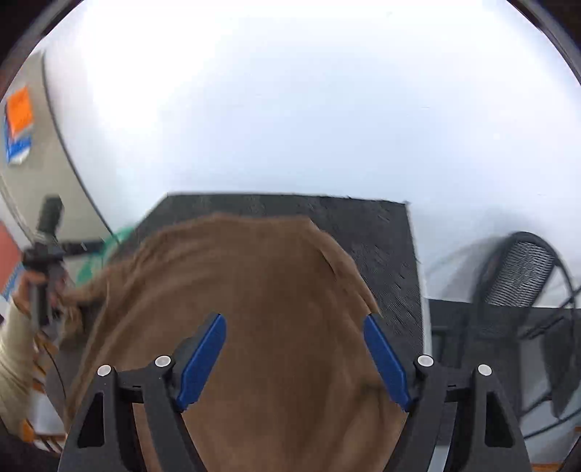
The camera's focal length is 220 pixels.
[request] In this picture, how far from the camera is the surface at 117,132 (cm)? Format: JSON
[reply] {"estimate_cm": 45.8}
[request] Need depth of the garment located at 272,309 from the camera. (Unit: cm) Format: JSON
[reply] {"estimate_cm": 32.9}
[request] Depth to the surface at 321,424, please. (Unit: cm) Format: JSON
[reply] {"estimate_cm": 20.3}
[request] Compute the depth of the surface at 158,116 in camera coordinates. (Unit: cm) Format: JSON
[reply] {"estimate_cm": 40.9}
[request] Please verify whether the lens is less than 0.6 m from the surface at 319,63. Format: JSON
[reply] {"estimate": true}
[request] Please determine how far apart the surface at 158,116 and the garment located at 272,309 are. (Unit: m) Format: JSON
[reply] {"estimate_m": 0.522}
